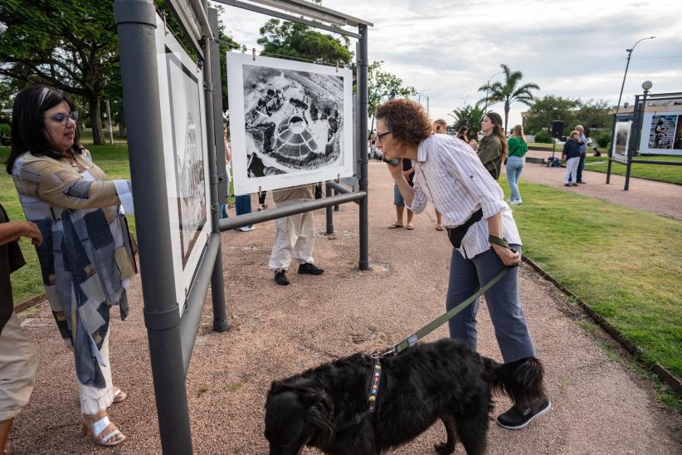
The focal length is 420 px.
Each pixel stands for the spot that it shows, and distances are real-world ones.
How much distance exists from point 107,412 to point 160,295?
80.2 inches

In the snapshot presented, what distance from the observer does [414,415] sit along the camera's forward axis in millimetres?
2018

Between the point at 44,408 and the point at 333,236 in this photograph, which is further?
the point at 333,236

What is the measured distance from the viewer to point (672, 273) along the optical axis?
551 centimetres

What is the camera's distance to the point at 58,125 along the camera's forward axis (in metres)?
2.13

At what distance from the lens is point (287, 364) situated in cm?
342

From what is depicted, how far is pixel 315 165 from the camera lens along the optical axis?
4801mm

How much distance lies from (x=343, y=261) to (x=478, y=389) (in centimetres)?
415

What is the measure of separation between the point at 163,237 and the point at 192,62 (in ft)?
4.46

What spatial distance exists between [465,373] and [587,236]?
260 inches

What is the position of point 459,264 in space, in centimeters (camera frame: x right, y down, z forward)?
(82, 26, 293)

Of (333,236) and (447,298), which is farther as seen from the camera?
(333,236)

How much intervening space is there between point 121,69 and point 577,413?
10.7ft

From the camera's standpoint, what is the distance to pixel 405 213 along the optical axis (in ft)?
30.5

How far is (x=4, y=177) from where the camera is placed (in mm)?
16109

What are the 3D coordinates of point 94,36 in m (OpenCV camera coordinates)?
(-14.19, -10.94, 24.19)

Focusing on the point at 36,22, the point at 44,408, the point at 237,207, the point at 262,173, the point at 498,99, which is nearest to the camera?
the point at 44,408

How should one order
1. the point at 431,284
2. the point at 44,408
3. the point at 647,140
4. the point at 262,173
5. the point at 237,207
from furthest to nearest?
the point at 647,140, the point at 237,207, the point at 431,284, the point at 262,173, the point at 44,408

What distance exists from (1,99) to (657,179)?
5437cm

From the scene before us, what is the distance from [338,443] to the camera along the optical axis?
1.87m

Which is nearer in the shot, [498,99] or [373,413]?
[373,413]

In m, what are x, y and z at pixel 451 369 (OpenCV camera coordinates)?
(0.57, 0.73, 2.16)

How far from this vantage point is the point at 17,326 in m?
2.25
